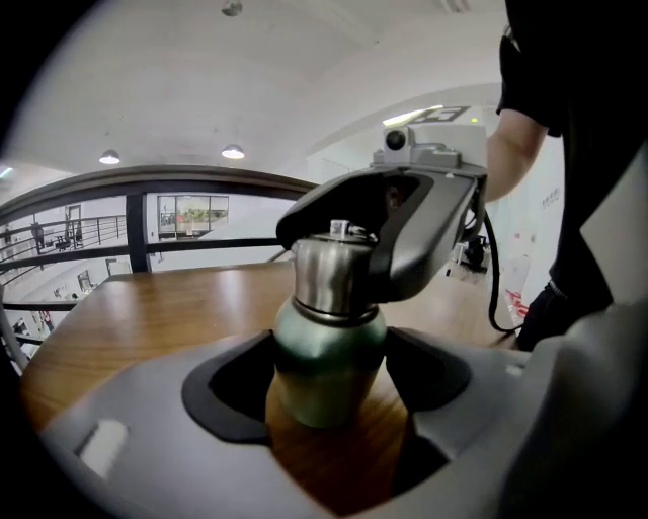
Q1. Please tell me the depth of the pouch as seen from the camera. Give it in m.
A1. I can't spot any pouch.

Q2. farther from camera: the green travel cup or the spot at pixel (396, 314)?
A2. the spot at pixel (396, 314)

